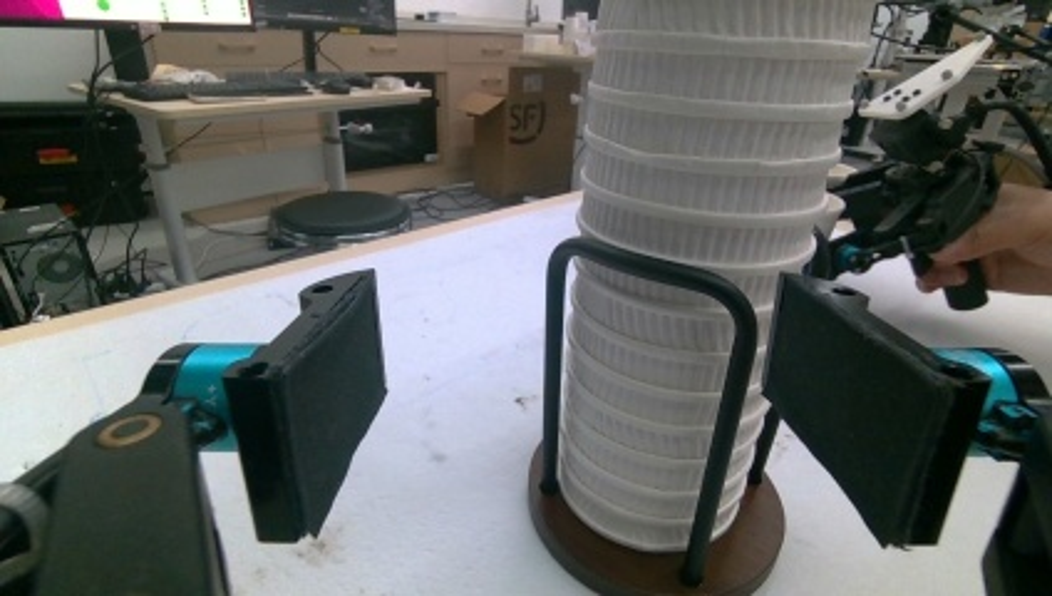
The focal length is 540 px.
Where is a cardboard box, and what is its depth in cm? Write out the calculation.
Position in the image: (524, 117)
Opposite edges: (519, 68), (519, 194)
Span in the image = 194 − 68 = 126 px
True span ≈ 60.4 cm
Depth = focal length × true span / span in the image = 540 × 60.4 / 126 = 258.9 cm
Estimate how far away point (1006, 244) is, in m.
0.332
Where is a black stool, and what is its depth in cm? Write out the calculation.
Position in the image: (326, 219)
Opposite edges: (271, 219), (410, 219)
Span in the image = 410 − 271 = 139 px
True span ≈ 30.8 cm
Depth = focal length × true span / span in the image = 540 × 30.8 / 139 = 119.7 cm
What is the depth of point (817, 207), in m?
0.153
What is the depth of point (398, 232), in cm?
124.9
